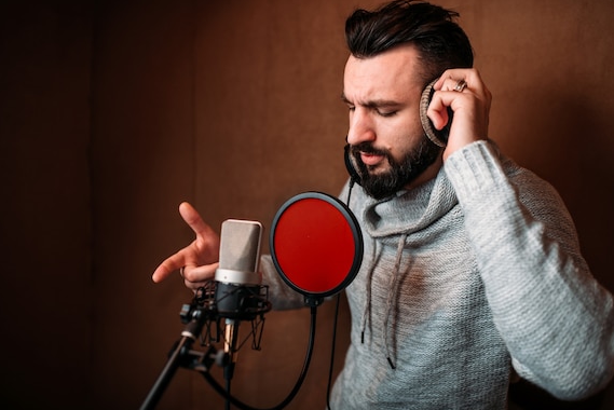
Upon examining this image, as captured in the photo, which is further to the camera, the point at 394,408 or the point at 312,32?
the point at 312,32

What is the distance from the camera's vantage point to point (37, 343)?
169cm

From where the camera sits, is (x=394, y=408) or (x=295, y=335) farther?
(x=295, y=335)

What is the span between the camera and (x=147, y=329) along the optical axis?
1.93 meters

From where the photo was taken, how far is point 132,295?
1.91 meters

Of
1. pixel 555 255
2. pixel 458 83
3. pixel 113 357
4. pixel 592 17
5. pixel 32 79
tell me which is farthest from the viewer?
pixel 113 357

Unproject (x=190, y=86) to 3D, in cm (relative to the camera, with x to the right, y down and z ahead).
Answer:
(-45, -46, 189)

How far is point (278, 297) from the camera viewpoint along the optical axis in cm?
153

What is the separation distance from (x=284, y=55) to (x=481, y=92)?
89 cm

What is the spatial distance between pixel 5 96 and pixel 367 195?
1.18 meters

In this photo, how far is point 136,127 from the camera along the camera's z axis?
6.10 ft

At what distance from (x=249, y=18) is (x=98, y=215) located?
950 millimetres

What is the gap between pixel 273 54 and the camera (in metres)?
1.81

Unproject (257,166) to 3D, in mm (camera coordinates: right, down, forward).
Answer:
(-189, -146, 1855)

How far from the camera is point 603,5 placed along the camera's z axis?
53.4 inches

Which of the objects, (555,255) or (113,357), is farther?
(113,357)

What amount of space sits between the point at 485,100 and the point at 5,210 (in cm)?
147

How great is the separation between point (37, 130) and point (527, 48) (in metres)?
1.60

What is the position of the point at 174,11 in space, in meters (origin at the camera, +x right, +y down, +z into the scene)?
(-0.50, -0.73, 1.85)

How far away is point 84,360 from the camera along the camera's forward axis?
1918 millimetres

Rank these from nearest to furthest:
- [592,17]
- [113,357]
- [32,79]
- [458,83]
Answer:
[458,83], [592,17], [32,79], [113,357]

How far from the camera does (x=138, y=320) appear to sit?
6.33 feet

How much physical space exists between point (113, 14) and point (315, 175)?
0.96 meters
